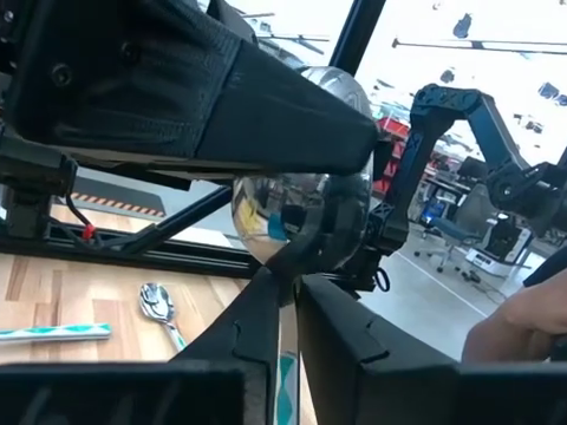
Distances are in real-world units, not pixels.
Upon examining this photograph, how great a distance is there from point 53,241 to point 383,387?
1.723 feet

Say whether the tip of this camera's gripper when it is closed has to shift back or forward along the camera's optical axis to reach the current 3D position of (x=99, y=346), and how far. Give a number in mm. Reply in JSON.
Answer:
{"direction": "forward", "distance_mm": 259}

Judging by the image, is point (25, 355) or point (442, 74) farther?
point (442, 74)

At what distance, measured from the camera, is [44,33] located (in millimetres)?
76

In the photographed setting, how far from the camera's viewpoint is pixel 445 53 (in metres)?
4.517

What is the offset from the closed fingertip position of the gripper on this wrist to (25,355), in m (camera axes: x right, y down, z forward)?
(-0.231, 0.108, 0.210)

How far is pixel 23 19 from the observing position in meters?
0.077

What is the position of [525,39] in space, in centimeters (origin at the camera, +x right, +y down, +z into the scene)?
(247.2, -178.0, 412.7)

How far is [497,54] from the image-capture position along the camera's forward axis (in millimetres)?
4271

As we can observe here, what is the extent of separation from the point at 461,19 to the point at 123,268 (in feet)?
16.260

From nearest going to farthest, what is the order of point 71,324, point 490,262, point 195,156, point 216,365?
point 216,365, point 195,156, point 71,324, point 490,262

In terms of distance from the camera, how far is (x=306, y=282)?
9.5cm

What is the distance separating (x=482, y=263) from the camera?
4451 millimetres

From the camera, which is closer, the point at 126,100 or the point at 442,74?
the point at 126,100

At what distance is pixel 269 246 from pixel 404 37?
5.255m

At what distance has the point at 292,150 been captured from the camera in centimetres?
8.3

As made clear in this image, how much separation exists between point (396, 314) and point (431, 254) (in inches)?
97.99

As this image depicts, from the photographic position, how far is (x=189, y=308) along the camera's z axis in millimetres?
494

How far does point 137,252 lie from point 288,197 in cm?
48.2

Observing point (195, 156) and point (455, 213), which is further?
point (455, 213)

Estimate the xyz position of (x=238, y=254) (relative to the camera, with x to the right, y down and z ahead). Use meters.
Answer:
(-0.081, 0.074, 0.672)

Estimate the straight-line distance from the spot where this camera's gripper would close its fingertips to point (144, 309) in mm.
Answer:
380

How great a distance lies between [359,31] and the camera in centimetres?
55.0

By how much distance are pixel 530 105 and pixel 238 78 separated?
4.952 metres

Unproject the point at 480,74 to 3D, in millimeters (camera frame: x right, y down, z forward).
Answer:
(2147, -1510, 4368)

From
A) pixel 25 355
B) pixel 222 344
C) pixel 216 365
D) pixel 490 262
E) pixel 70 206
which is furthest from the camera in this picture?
pixel 490 262

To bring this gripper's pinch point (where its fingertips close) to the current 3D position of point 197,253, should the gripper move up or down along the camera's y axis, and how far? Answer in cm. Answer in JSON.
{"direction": "down", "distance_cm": 4.7}
